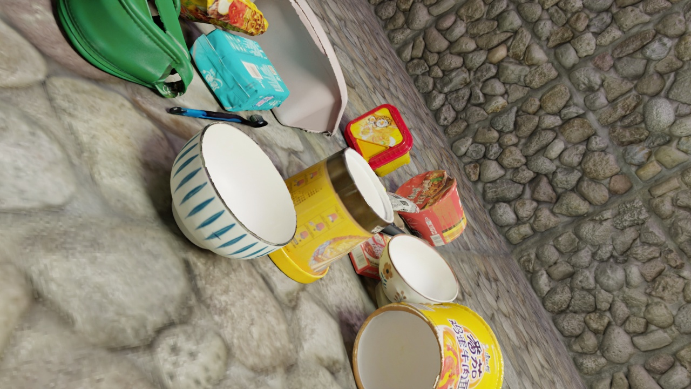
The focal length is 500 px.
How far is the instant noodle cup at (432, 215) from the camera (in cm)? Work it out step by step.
Edge pixels: (422, 172), (441, 245)
True span ≈ 15.4 cm
Span in the image = √((441 − 422)² + (245 − 172)²) = 75 px
Distance from the camera = focal length × true span / span in the image = 500 × 15.4 / 75 = 102.7 cm
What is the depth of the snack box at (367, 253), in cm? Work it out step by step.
Edge pixels: (378, 233), (366, 277)
True span ≈ 6.7 cm
Span in the image = √((378 − 366)² + (277 − 233)²) = 46 px
Distance from the camera = focal length × true span / span in the image = 500 × 6.7 / 46 = 72.8 cm
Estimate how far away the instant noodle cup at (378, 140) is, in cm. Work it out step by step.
Edge pixels: (365, 113), (396, 169)
True span ≈ 12.9 cm
Span in the image = √((396 − 365)² + (169 − 113)²) = 64 px
Distance from the camera = focal length × true span / span in the image = 500 × 12.9 / 64 = 100.8 cm
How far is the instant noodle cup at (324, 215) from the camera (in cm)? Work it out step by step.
Edge pixels: (269, 256), (375, 173)
True span ≈ 14.5 cm
Span in the image = √((375 − 269)² + (256 − 173)²) = 135 px
Distance from the camera = focal length × true span / span in the image = 500 × 14.5 / 135 = 53.7 cm
